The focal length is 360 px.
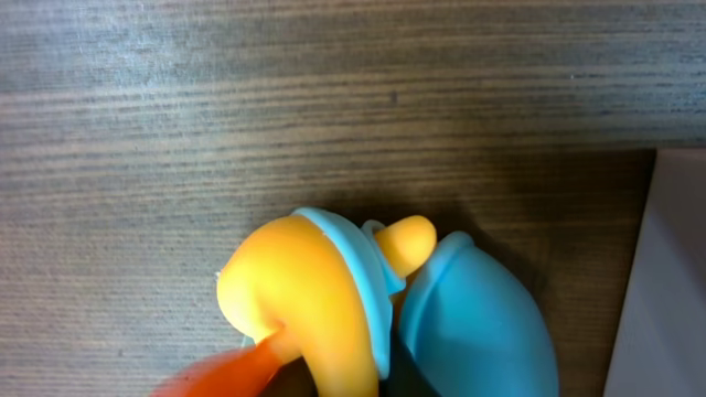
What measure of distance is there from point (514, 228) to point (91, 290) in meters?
0.13

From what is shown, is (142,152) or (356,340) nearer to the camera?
(356,340)

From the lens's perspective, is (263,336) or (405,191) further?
(405,191)

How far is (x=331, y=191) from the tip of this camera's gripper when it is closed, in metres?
0.04

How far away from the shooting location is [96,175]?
10.2 cm

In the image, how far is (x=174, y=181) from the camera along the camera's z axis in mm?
103

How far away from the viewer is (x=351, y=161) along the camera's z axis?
0.336 ft

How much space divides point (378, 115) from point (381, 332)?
5.7 cm

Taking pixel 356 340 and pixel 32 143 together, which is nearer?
pixel 356 340

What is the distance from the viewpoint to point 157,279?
0.11m

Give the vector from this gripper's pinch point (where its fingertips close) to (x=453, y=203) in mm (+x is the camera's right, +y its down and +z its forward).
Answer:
(31, -32, 11)

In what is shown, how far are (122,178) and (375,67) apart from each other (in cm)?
7.8

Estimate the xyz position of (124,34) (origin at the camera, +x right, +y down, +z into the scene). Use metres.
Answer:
(-0.059, -0.042, 0.091)

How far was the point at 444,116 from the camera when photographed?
9.9 cm

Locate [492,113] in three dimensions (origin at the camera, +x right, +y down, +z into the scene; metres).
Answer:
(0.039, -0.024, 0.099)

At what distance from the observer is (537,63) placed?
96 mm

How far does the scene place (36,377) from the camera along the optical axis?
4.74 inches

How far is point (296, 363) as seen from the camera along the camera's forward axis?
65mm

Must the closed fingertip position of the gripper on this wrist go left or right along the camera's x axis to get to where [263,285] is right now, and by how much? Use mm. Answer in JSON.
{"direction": "left", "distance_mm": 19}

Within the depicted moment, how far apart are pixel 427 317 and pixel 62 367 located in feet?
0.41

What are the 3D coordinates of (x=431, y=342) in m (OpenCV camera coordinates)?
(0.018, 0.034, 0.084)

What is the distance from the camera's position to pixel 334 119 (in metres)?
0.10

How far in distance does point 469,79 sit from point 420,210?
3.9 cm

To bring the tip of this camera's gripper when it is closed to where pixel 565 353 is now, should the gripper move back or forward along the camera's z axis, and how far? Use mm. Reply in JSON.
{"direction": "forward", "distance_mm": 28}

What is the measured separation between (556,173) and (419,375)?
0.246 ft
